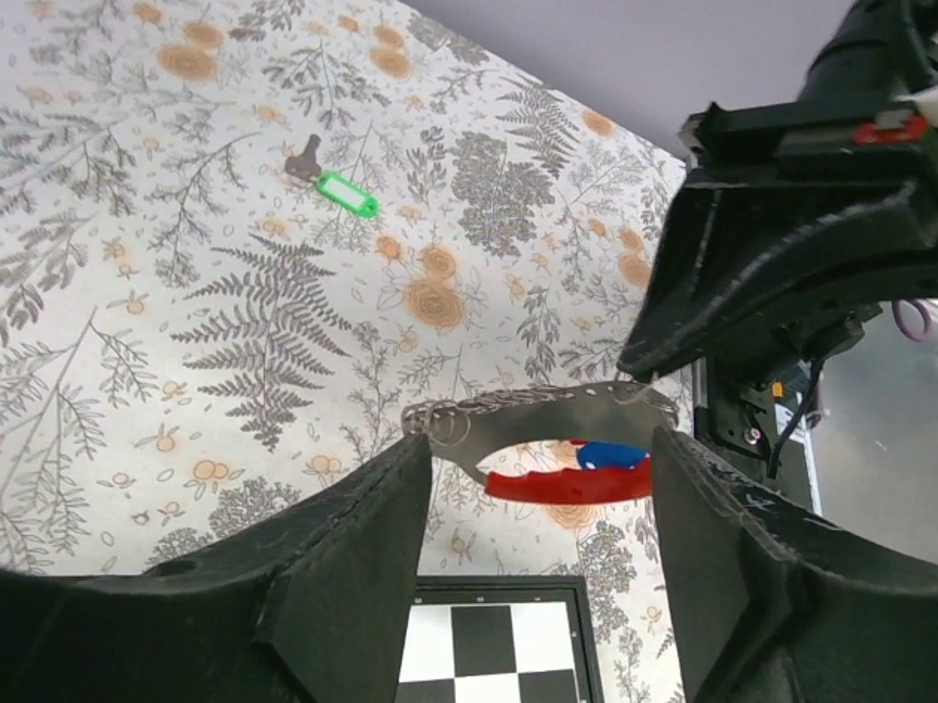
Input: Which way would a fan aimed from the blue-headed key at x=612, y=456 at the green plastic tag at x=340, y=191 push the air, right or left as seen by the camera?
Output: left
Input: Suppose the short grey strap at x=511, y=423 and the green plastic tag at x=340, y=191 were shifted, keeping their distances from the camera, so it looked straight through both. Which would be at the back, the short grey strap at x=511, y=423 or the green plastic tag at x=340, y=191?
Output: the green plastic tag
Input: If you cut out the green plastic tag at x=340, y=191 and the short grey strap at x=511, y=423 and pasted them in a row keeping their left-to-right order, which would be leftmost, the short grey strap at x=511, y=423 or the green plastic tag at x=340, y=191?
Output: the green plastic tag
